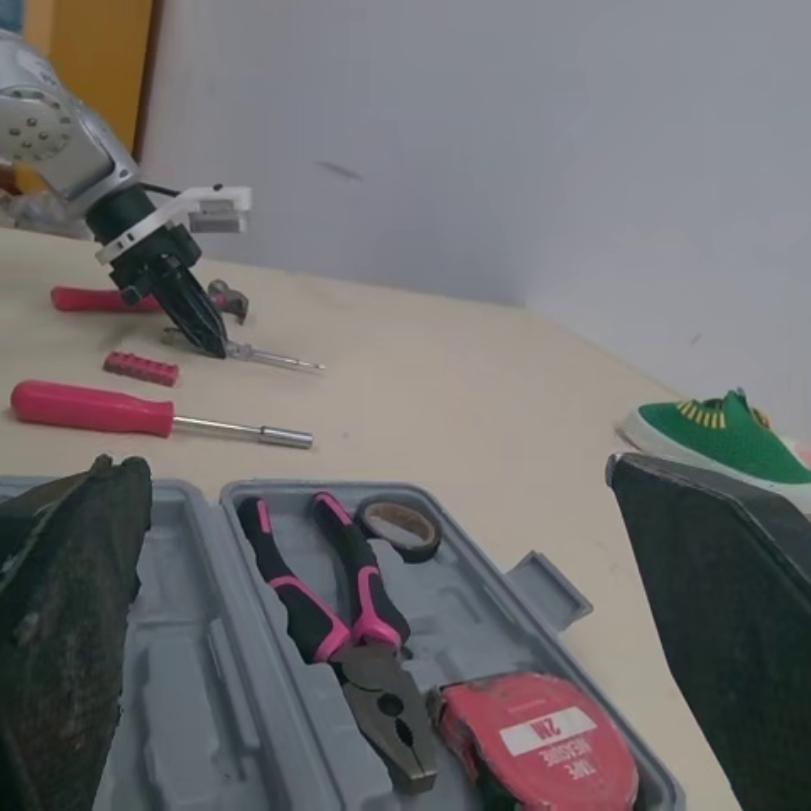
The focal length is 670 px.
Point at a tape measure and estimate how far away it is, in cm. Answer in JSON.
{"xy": [534, 742], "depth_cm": 21.7}
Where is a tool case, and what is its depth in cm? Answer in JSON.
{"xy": [230, 725], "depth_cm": 20.6}
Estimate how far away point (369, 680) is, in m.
0.231
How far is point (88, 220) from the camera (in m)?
0.465
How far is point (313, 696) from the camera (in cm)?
22.2
